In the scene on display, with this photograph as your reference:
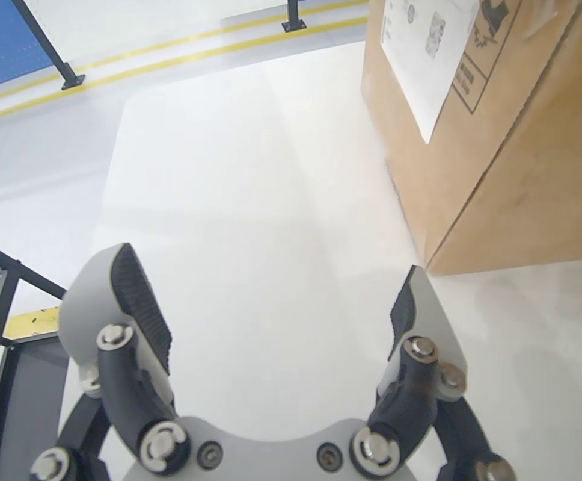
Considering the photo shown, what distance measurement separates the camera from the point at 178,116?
34.9 centimetres

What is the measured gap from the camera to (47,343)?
29.09 inches

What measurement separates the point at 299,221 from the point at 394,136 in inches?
4.11

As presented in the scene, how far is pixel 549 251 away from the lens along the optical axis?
0.191 meters

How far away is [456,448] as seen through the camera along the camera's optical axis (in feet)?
0.237

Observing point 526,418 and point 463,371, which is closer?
point 463,371

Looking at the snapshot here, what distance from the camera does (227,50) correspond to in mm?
1986

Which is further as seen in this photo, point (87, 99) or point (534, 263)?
point (87, 99)

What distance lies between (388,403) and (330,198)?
201 millimetres

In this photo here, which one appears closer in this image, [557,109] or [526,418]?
[557,109]

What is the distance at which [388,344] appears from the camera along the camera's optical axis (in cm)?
18.3

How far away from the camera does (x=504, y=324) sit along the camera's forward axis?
0.184m

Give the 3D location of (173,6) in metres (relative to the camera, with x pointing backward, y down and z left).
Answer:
(-1.937, -1.641, 0.817)

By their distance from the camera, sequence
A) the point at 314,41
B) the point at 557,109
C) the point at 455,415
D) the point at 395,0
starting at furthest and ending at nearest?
the point at 314,41
the point at 395,0
the point at 557,109
the point at 455,415

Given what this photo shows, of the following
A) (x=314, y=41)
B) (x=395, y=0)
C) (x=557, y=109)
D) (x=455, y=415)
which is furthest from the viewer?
(x=314, y=41)

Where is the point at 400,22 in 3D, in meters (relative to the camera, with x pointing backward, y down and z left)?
(-0.212, -0.155, -0.077)

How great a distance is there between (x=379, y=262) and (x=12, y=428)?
38.38 inches

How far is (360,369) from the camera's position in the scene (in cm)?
17.4

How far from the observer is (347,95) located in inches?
13.78

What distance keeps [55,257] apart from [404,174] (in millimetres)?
1305

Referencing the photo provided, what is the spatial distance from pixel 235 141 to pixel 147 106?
0.162 meters

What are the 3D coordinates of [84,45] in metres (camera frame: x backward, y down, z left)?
(-1.910, -1.423, 1.488)

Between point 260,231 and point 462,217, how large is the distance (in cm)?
14.1
